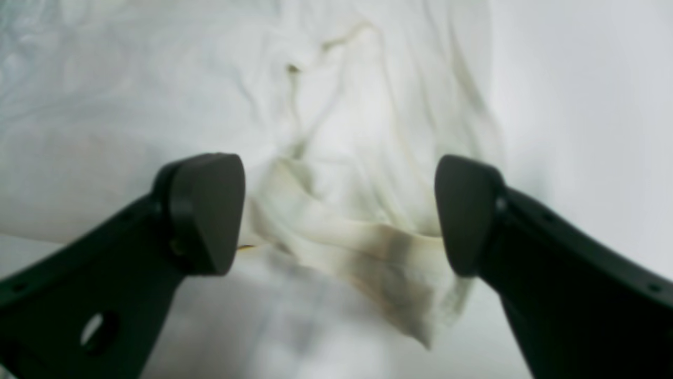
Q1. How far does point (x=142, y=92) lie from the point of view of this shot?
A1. 23.8 centimeters

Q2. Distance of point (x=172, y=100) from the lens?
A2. 23.7 centimeters

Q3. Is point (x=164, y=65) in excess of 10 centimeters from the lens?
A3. yes

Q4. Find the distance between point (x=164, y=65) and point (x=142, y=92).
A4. 2.9 centimeters

